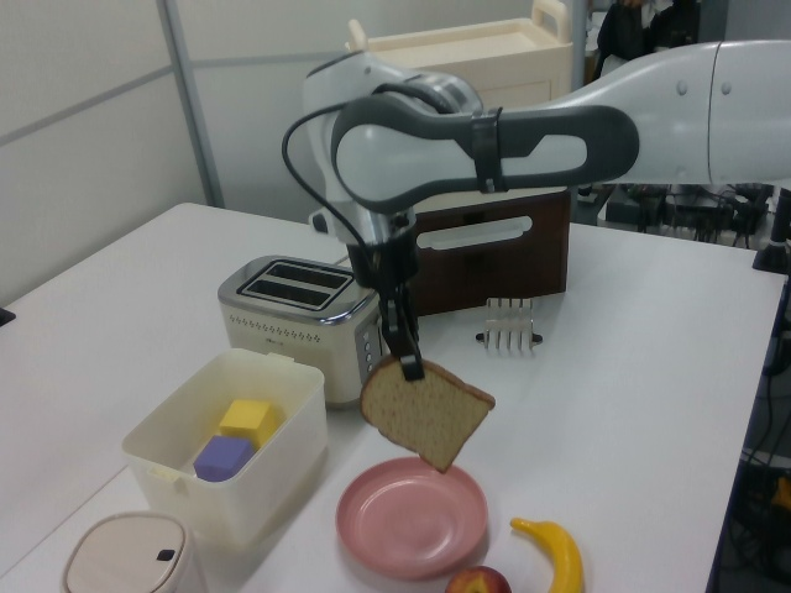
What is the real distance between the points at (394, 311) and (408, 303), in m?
0.028
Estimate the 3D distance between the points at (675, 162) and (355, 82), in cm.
30.7
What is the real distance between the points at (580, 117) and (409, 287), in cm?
33.3
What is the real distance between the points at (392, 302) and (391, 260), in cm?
4.8
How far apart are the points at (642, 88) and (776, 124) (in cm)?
9.8
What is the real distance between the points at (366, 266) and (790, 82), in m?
0.424
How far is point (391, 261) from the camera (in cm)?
79.0
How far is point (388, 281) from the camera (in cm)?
79.8
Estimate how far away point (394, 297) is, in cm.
80.3
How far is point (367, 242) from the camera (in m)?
0.790
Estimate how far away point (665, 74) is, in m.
0.571
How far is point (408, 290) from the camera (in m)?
0.849
